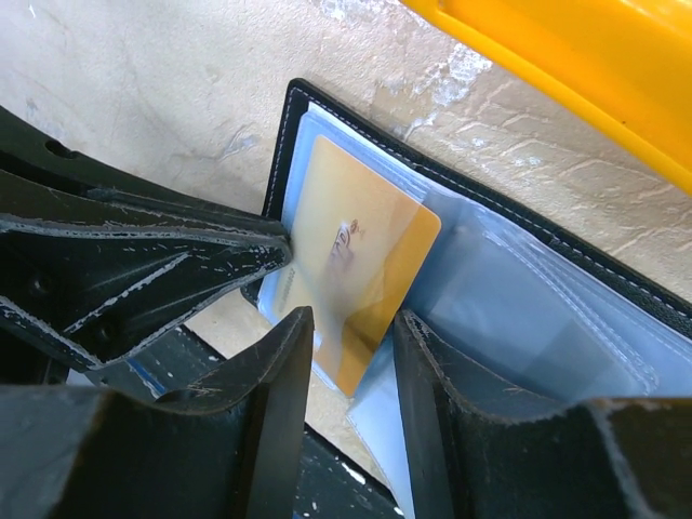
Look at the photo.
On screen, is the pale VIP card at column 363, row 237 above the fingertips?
Yes
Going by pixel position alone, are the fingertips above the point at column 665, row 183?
No
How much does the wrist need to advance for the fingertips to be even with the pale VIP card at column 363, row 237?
Approximately 1.6 centimeters
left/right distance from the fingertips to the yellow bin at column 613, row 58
Right by 4.2 centimeters
